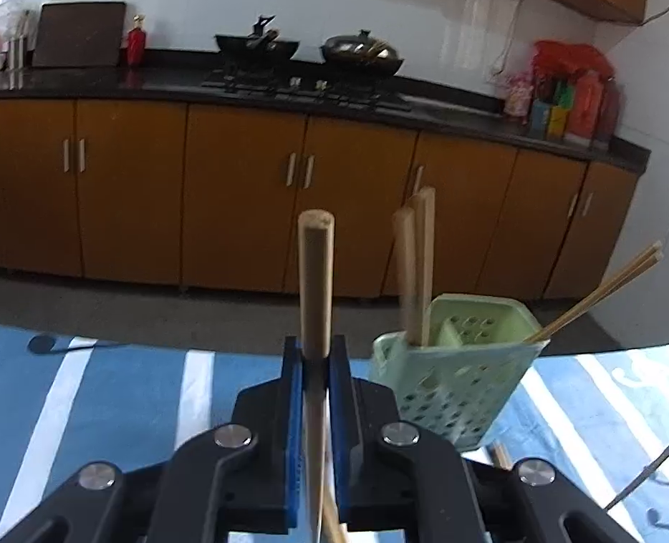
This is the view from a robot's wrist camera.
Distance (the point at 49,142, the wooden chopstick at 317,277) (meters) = 1.5
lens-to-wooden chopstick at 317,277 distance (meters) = 0.1
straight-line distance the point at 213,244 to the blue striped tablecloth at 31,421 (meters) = 1.2
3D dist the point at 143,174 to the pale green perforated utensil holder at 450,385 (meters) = 1.3
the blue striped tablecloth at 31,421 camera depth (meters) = 0.3
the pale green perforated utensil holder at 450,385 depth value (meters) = 0.3
